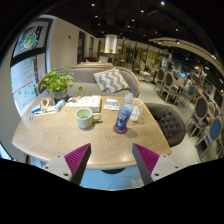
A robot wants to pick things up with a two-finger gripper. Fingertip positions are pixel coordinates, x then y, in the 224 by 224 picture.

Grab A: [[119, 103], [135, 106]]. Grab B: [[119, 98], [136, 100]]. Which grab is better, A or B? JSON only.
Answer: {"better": "B", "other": "misses"}

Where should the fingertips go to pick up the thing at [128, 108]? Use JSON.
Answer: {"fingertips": [[122, 98], [135, 100]]}

